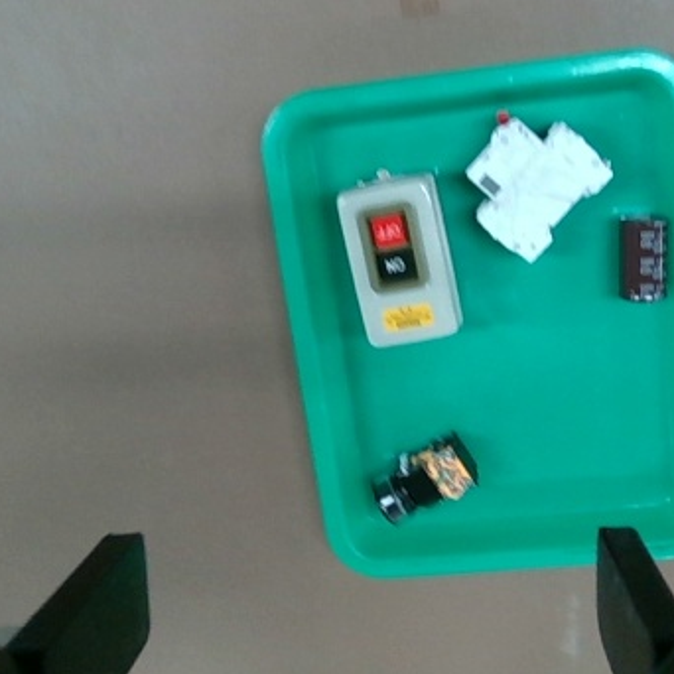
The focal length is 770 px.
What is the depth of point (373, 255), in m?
0.45
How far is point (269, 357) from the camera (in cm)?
52.6
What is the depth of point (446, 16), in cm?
46.8
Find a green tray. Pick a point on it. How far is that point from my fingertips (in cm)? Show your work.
Where the fingertips would meet: pixel (376, 545), depth ≈ 16.4 cm
Green tray: pixel (578, 391), depth ≈ 51.1 cm
Ahead = object depth − fingertip depth = 51.1 − 16.4 = 34.7 cm
Right of the fingertips ≈ 11.4 cm
Down from the fingertips ≈ 2.8 cm
Distance = √(ahead² + right² + down²) = √(34.7² + 11.4² + 2.8²) = 36.6 cm
